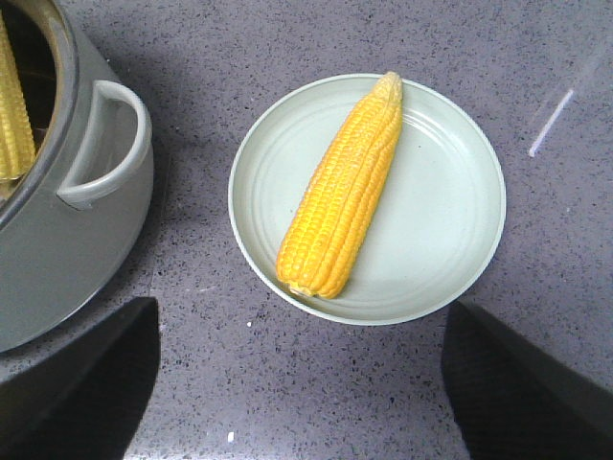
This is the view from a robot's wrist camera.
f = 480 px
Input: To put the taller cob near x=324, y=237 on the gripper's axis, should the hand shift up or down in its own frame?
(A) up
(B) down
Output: (B) down
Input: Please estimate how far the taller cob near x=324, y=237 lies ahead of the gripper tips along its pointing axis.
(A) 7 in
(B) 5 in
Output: (A) 7 in
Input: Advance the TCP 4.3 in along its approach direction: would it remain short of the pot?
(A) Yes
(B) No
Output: (A) Yes
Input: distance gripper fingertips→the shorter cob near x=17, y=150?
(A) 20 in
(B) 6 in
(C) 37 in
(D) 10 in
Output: (D) 10 in
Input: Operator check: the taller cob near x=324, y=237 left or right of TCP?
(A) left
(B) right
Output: (B) right
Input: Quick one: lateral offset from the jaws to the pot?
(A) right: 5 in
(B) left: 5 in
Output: (B) left: 5 in
